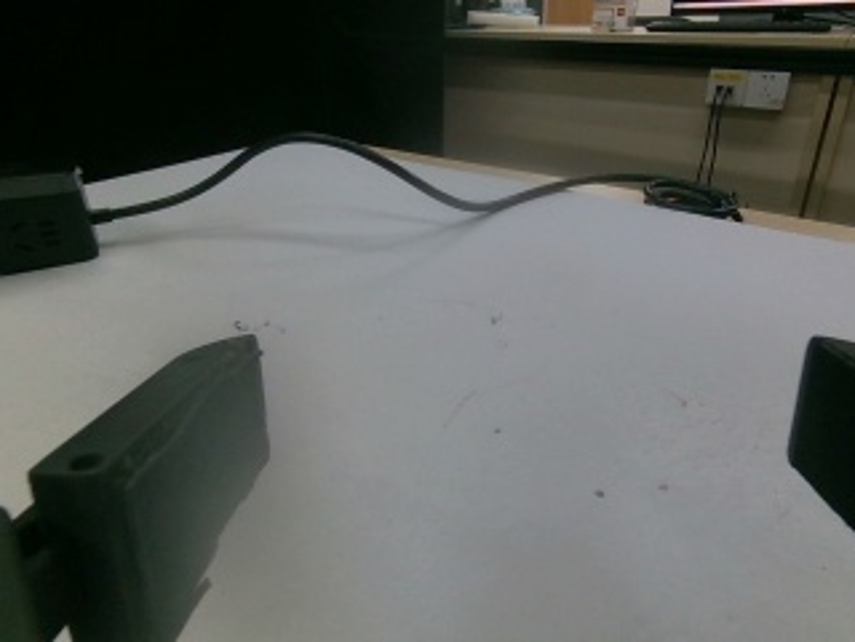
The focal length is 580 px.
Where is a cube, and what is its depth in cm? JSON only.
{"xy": [30, 223], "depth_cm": 34.6}
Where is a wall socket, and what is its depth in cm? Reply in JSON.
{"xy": [749, 89], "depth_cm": 132.7}
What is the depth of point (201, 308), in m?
0.31
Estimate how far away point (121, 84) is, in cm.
89.2
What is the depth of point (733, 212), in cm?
45.6
